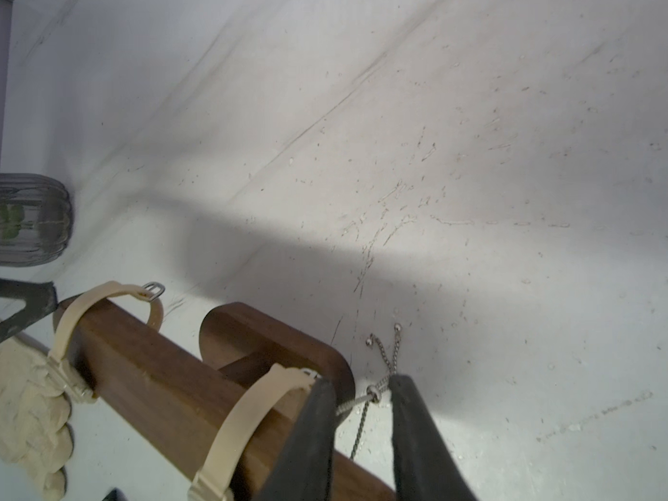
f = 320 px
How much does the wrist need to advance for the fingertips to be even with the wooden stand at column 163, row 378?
Roughly 0.046 m.
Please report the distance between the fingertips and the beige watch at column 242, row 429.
Roughly 0.072 m.
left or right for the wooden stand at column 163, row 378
Left.
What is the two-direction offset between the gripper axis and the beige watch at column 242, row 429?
0.049 m left, 0.048 m down.
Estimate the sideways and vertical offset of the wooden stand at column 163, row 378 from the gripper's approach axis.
0.099 m left, 0.055 m down.
